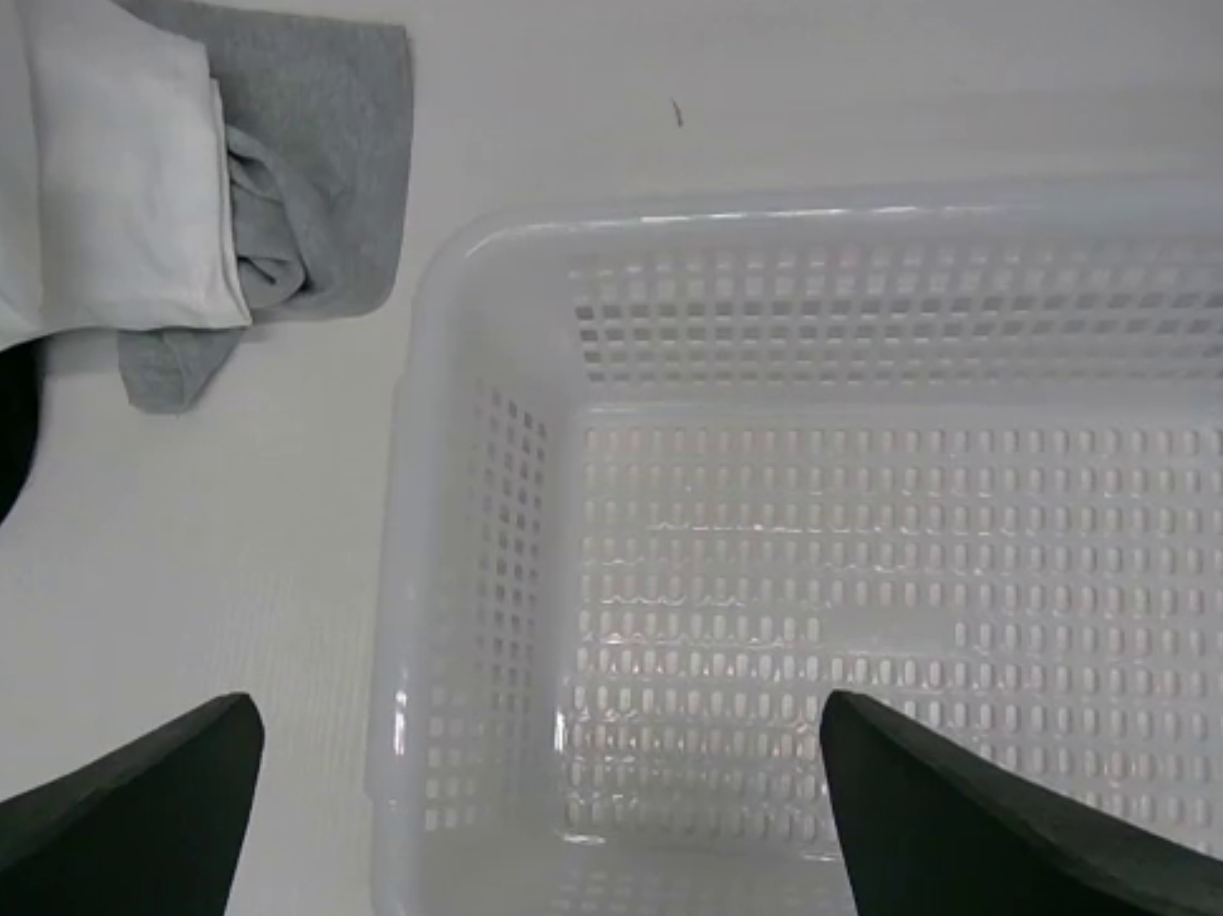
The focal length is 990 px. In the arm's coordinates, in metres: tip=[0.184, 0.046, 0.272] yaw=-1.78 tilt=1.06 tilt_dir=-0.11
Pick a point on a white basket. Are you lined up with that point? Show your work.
White basket: at (982, 455)
Spot straight below the gripper: (649, 756)
Offset right in the image ≈ 0.135 m
Offset up in the image ≈ 0.119 m
Image right, in the arm's axes = (cos(yaw), sin(yaw)) = (cos(-1.78), sin(-1.78)) = (-0.208, -0.978)
Image up, in the arm's axes = (-sin(yaw), cos(yaw)) = (0.978, -0.208)
Move = offset right × image right + offset up × image up = 0.135 × (-0.208, -0.978) + 0.119 × (0.978, -0.208) = (0.088, -0.157) m
New position = tip + move = (0.184, 0.046) + (0.088, -0.157) = (0.272, -0.111) m
Length of the move = √(0.088² + (-0.157)²) = 0.180 m
Lined up (within 0.02 m)? 0.180 ≥ 0.02, so no
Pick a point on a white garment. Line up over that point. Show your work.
White garment: at (69, 195)
Spot straight below the gripper: (649, 756)
Offset right in the image ≈ -0.244 m
Offset up in the image ≈ 0.241 m
Image right, in the arm's axes = (cos(yaw), sin(yaw)) = (cos(-1.78), sin(-1.78)) = (-0.208, -0.978)
Image up, in the arm's axes = (-sin(yaw), cos(yaw)) = (0.978, -0.208)
Move = offset right × image right + offset up × image up = -0.244 × (-0.208, -0.978) + 0.241 × (0.978, -0.208) = (0.286, 0.189) m
New position = tip + move = (0.184, 0.046) + (0.286, 0.189) = (0.470, 0.235) m
Length of the move = √(0.286² + 0.189²) = 0.343 m
Lined up before the move (within 0.02 m)? 0.343 ≥ 0.02, so no
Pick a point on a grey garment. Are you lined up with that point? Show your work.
Grey garment: at (316, 89)
Spot straight below the gripper: (649, 756)
Offset right in the image ≈ -0.153 m
Offset up in the image ≈ 0.317 m
Image right, in the arm's axes = (cos(yaw), sin(yaw)) = (cos(-1.78), sin(-1.78)) = (-0.208, -0.978)
Image up, in the arm's axes = (-sin(yaw), cos(yaw)) = (0.978, -0.208)
Move = offset right × image right + offset up × image up = -0.153 × (-0.208, -0.978) + 0.317 × (0.978, -0.208) = (0.342, 0.084) m
New position = tip + move = (0.184, 0.046) + (0.342, 0.084) = (0.526, 0.130) m
Length of the move = √(0.342² + 0.084²) = 0.352 m
Lined up (within 0.02 m)? 0.352 ≥ 0.02, so no
